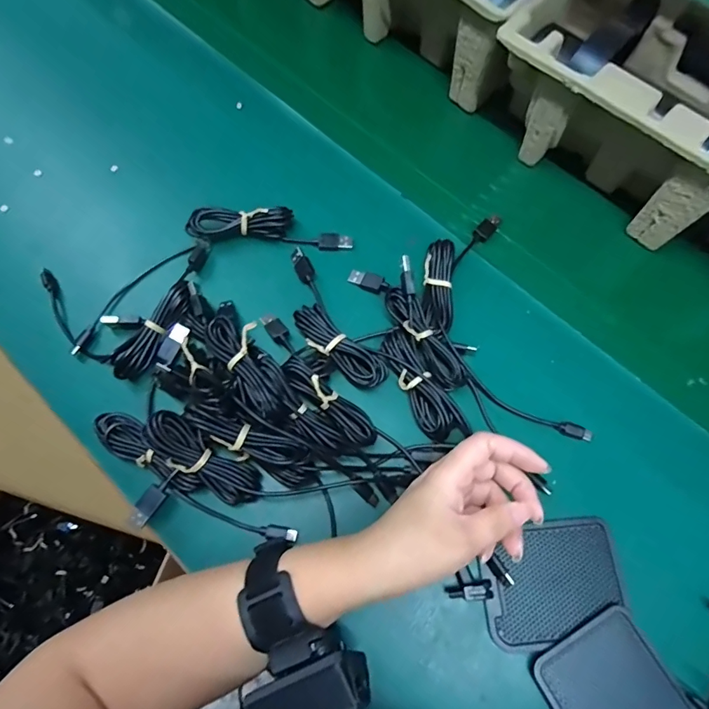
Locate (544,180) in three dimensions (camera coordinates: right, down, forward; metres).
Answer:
(0.188, -0.172, 0.452)

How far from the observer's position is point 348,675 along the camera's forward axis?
25.4cm

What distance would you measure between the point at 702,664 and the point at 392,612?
0.692 feet

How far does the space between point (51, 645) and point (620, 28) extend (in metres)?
0.592

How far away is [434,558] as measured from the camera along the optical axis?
259mm

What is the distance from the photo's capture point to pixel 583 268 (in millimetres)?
442

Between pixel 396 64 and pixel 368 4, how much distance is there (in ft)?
0.241

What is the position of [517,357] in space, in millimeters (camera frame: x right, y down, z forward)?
(137, 3, 383)

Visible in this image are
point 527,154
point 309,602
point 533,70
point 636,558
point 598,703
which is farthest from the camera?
point 527,154

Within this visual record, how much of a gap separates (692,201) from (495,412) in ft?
0.738

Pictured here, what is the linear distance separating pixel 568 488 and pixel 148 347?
0.348 m

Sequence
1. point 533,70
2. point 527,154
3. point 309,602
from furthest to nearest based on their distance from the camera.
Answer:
point 527,154, point 533,70, point 309,602

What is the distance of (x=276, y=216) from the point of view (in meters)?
0.402

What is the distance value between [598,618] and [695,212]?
0.316 m

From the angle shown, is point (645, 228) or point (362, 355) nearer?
point (362, 355)

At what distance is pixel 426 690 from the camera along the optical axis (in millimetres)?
312

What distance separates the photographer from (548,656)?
304 mm

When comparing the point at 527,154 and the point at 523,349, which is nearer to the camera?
the point at 523,349

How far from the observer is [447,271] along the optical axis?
389 millimetres

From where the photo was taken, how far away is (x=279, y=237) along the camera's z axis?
1.356 feet

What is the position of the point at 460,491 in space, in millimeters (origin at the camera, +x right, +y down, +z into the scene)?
(65, 83, 278)

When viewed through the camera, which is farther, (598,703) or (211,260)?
(211,260)

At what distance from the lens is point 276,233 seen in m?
0.409
